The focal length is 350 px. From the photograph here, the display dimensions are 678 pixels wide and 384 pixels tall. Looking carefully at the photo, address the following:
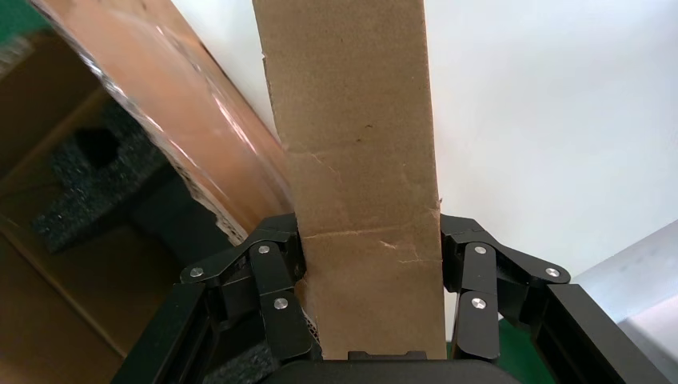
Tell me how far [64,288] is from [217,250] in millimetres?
177

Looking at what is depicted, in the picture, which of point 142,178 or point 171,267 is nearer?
point 142,178

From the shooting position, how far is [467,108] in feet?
1.264

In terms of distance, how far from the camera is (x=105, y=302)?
0.433 m

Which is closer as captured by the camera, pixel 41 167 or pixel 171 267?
pixel 41 167

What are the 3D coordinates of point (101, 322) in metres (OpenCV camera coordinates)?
(-0.291, 0.154, 0.421)

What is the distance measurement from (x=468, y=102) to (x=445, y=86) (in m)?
0.031

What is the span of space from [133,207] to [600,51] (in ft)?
1.891

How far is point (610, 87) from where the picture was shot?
37.6cm

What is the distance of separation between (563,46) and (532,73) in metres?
0.040

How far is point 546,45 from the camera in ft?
1.203

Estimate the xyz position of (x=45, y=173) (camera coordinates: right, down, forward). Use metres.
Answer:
(-0.346, -0.027, 0.404)

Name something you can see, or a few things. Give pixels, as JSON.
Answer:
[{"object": "small cardboard box", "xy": [352, 121]}]

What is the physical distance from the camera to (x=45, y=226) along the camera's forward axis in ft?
1.314

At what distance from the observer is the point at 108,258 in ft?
1.485

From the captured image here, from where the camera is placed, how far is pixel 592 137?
0.391 meters

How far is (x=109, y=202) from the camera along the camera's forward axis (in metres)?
0.397

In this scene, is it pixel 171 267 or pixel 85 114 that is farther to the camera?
pixel 171 267
